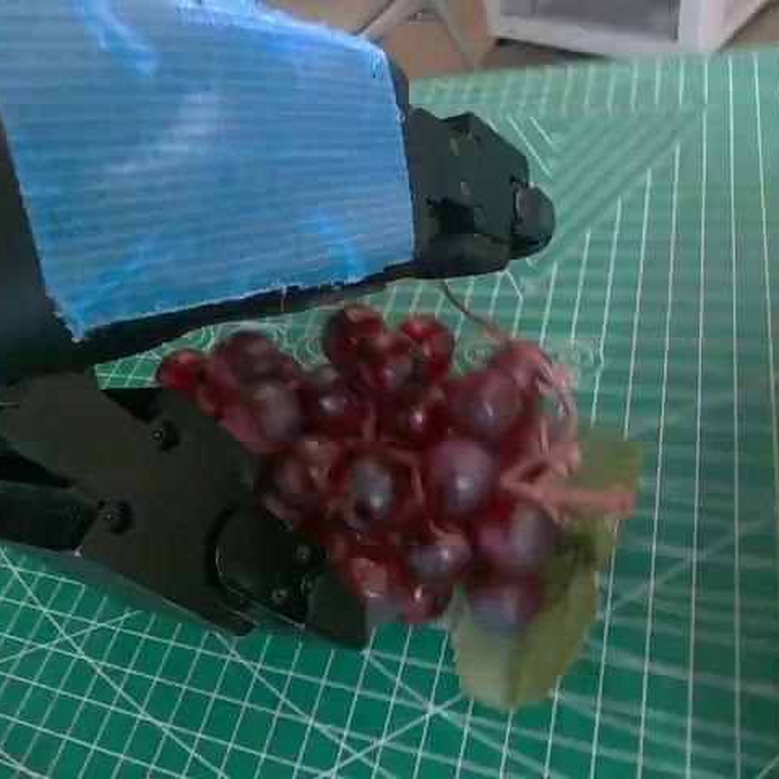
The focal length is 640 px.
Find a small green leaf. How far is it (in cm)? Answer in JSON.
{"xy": [507, 672], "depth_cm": 15.0}
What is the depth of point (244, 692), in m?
0.165
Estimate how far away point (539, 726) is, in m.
0.145
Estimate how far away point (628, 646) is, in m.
0.151
